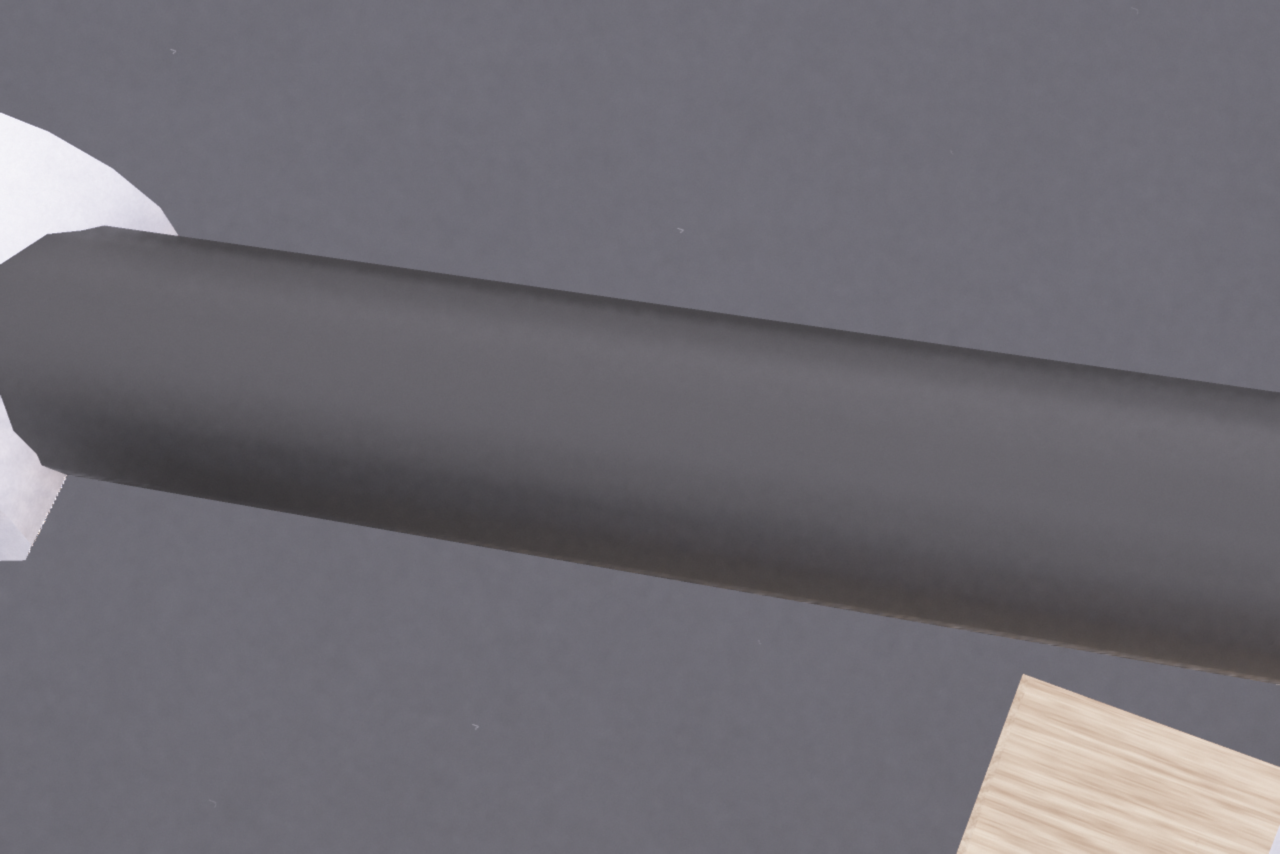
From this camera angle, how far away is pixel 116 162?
1714mm

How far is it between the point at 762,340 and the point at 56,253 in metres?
0.134

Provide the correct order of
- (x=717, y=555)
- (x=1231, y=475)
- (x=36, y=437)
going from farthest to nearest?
1. (x=36, y=437)
2. (x=717, y=555)
3. (x=1231, y=475)

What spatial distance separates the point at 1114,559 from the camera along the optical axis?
65.4 centimetres

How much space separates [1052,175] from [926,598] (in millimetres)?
1048

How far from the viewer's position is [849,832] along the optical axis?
1.618m

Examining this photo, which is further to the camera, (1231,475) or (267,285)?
(267,285)

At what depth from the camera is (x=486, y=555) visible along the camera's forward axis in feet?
5.435

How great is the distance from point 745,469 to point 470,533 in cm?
5.7

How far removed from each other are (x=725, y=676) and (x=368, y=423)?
0.937 meters

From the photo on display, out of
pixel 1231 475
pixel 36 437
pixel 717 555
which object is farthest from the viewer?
pixel 36 437

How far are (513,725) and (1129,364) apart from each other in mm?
279

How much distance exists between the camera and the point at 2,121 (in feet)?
2.480

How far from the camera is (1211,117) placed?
171.8 cm

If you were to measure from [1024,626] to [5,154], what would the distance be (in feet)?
0.673

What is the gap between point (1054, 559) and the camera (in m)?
0.659

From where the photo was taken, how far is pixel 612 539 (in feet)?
2.291

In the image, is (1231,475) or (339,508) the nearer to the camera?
(1231,475)

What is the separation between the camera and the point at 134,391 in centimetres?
73.1

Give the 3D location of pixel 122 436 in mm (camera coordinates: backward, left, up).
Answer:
(-736, 88, -2)

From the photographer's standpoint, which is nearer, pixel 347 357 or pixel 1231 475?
pixel 1231 475

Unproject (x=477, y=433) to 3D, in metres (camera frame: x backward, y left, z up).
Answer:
(-0.702, 0.026, -0.001)

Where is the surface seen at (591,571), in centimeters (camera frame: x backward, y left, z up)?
(-165.4, 1.9, -5.5)
